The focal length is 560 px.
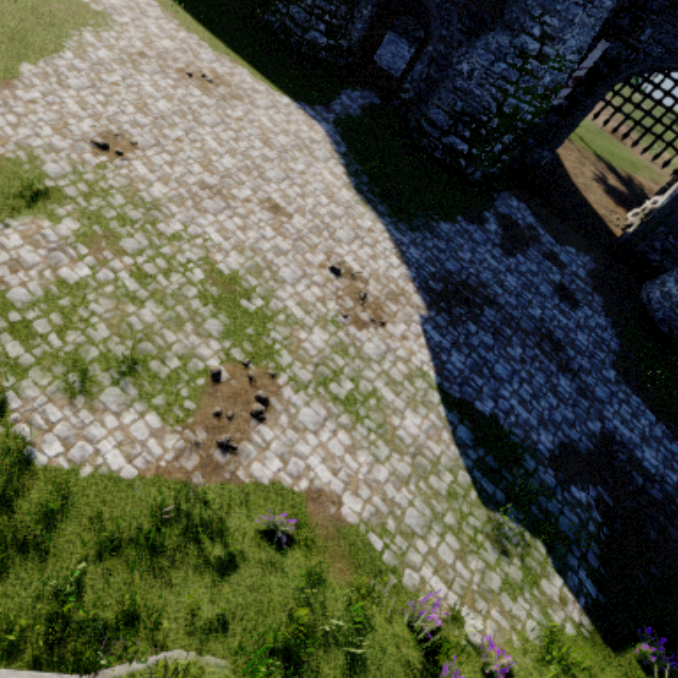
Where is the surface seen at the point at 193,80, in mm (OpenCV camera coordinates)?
(-4791, -8523, 17281)

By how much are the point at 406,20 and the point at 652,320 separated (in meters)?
19.1

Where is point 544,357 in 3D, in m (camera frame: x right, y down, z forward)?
(5.80, 0.41, 17.29)

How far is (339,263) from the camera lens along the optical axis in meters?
15.0

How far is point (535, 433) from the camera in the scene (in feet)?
48.7

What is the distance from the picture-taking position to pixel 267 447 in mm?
11000

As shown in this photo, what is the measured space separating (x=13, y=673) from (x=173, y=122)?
13556 mm

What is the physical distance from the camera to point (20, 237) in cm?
1095

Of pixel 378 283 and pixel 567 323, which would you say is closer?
pixel 378 283

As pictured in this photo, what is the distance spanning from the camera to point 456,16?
20.4 m

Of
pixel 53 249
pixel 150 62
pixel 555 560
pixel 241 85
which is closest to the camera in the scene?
pixel 53 249

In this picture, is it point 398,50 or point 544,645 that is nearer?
point 544,645

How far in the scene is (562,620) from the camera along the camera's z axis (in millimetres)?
11919

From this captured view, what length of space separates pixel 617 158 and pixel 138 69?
28160mm

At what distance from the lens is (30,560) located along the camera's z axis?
26.6 feet

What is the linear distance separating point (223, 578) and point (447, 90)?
19137 millimetres

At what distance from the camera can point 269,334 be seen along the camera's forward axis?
1263cm

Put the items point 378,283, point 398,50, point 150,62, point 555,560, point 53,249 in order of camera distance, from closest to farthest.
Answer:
1. point 53,249
2. point 555,560
3. point 378,283
4. point 150,62
5. point 398,50

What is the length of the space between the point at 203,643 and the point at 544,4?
2059 centimetres

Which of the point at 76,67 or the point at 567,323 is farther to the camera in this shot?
the point at 567,323

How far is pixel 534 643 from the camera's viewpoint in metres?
11.3

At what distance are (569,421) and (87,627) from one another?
12553 millimetres

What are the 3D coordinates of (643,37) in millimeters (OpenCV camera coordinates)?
(11011, -11085, 20937)
